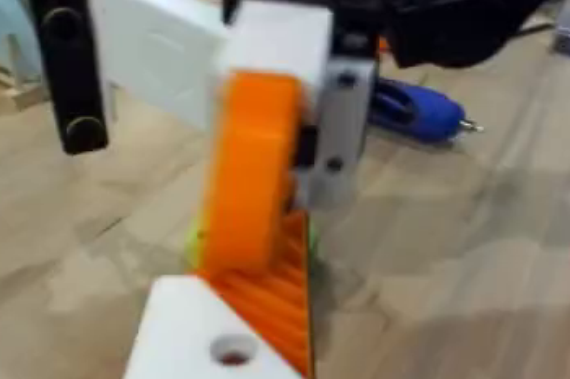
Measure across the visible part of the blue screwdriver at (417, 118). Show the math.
Physical size ≈ 4.8 cm
Opposite edges: (411, 137), (429, 88)
Apparent size = sqrt((429 - 411)^2 + (137 - 88)^2) = 52 px
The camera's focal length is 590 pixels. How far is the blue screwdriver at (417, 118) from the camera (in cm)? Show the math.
Distance from the camera = focal length * physical size / apparent size = 590 * 4.8 / 52 = 54.5 cm
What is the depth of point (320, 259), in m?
0.42
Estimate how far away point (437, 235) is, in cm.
45.9
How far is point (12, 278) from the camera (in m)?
0.39
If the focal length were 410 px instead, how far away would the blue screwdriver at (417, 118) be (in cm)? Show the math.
Distance from the camera = focal length * physical size / apparent size = 410 * 4.8 / 52 = 37.8 cm
